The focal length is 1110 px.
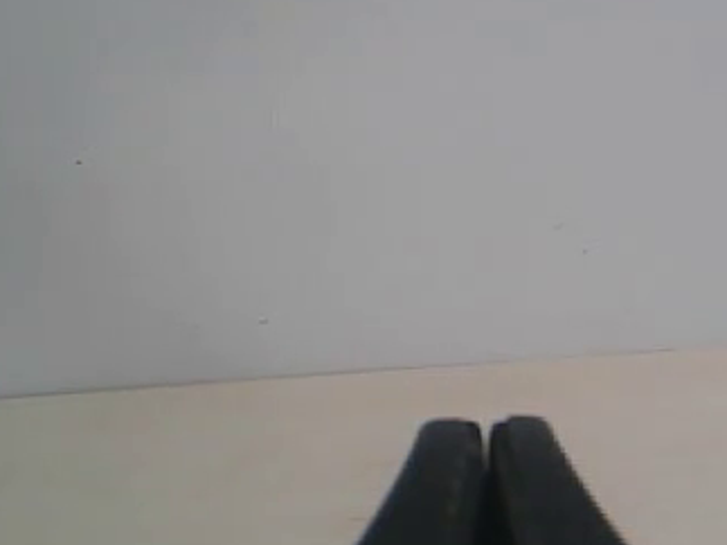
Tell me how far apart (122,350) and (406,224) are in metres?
0.211

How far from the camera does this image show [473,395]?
706mm

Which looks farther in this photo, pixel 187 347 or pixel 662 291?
pixel 187 347

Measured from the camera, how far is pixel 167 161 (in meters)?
0.673

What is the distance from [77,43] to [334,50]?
14.3 centimetres

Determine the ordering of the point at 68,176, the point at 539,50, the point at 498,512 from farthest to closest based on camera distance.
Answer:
the point at 68,176
the point at 539,50
the point at 498,512

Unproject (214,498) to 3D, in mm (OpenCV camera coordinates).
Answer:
(-83, 127, 652)

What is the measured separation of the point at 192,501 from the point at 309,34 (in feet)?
0.889

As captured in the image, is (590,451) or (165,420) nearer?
(590,451)

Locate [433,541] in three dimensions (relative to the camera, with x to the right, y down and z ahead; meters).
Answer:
(0.006, 0.021, 0.090)

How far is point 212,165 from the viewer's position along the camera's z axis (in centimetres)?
67.3

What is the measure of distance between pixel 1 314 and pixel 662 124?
1.423 feet

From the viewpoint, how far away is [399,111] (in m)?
0.643

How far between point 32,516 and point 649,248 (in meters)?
0.392

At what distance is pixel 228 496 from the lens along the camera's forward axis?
25.69 inches

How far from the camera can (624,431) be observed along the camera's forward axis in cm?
65.7

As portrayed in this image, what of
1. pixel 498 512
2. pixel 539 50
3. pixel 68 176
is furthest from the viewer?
pixel 68 176

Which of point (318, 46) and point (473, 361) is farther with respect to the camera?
point (473, 361)

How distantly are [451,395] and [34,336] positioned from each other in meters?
0.273

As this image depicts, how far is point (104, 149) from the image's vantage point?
0.672 m

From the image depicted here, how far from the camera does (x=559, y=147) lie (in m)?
0.648

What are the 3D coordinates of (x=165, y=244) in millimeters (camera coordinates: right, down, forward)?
(-122, -18, 707)

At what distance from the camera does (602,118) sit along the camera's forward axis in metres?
0.635
